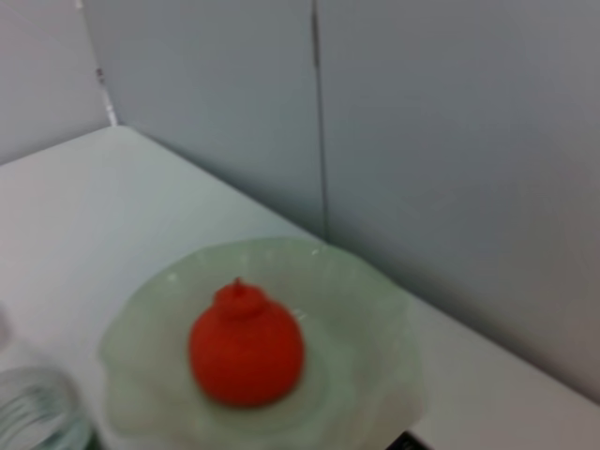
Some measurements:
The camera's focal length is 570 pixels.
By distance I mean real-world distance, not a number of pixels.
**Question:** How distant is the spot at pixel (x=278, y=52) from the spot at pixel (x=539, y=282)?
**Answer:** Going straight from the spot at pixel (x=539, y=282) to the spot at pixel (x=278, y=52) covers 294 mm.

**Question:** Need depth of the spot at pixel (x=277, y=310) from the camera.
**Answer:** From the lens, the spot at pixel (x=277, y=310) is about 404 mm away.

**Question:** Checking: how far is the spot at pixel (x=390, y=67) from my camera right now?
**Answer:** The distance from the camera to the spot at pixel (x=390, y=67) comes out to 428 mm.

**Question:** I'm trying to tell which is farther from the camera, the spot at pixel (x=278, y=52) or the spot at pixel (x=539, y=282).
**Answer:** Of the spot at pixel (x=278, y=52) and the spot at pixel (x=539, y=282), the more distant from the viewpoint is the spot at pixel (x=278, y=52).

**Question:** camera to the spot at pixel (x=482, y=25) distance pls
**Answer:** The depth of the spot at pixel (x=482, y=25) is 359 mm.

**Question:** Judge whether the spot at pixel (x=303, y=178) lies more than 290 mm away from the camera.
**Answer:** yes

